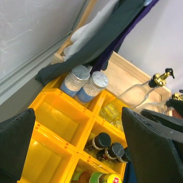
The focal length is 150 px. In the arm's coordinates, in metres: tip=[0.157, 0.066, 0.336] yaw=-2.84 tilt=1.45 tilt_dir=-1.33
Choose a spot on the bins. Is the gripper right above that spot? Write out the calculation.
Bins: at (78, 149)
Where the gripper would land: (28, 158)
Gap right in the picture ≈ 0.113 m
Gap up in the picture ≈ 0.018 m
Picture right, in the arm's axes = (cos(yaw), sin(yaw)) = (cos(-2.84), sin(-2.84)) = (-0.955, -0.297)
Picture up, in the arm's axes = (-sin(yaw), cos(yaw)) = (0.297, -0.955)
Move = gap right × picture right + gap up × picture up = 0.113 × (-0.955, -0.297) + 0.018 × (0.297, -0.955) = (-0.103, -0.051) m
Goal = tip + move = (0.157, 0.066) + (-0.103, -0.051) = (0.054, 0.015) m
Distance to move = √((-0.103)² + (-0.051)²) = 0.115 m
Lined up (within 0.02 m)? 0.115 ≥ 0.02, so no
